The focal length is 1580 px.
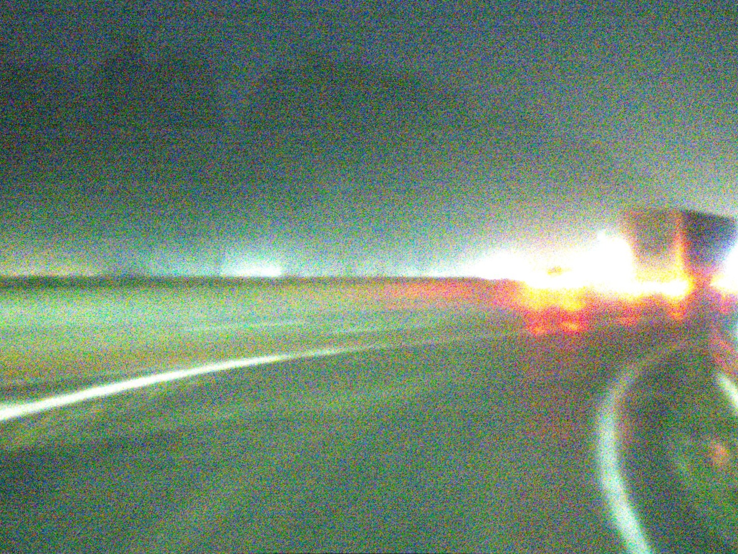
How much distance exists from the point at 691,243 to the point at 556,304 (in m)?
6.18

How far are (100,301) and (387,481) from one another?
31308 mm

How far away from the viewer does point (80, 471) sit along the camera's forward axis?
34.9 ft

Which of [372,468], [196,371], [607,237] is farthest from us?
[607,237]

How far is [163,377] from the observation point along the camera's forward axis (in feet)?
61.5

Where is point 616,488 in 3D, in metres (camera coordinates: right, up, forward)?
(1.69, -1.43, 10.83)

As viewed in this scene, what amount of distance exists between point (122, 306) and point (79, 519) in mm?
34052

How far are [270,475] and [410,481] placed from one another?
949 millimetres

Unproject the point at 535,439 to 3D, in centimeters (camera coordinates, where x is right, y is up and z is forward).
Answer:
(141, -137, 1344)

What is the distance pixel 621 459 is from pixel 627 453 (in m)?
0.68

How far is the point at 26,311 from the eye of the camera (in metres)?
38.3

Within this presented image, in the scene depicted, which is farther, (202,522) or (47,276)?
(47,276)

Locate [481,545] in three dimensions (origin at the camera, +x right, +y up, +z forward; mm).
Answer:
(596, -1413, 8372)

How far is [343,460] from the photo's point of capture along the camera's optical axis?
1166cm

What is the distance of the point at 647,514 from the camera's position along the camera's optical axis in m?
9.87

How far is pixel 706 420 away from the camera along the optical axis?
49.8ft

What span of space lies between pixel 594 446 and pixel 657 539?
13.5 ft

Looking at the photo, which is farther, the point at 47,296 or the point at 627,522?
the point at 47,296

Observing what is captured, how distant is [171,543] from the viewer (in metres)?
8.16

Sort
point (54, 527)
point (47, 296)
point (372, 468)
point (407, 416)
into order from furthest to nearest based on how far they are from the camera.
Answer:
point (47, 296), point (407, 416), point (372, 468), point (54, 527)

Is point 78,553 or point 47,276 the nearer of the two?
point 78,553

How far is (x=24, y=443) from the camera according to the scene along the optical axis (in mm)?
12177

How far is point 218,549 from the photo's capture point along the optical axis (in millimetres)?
8247
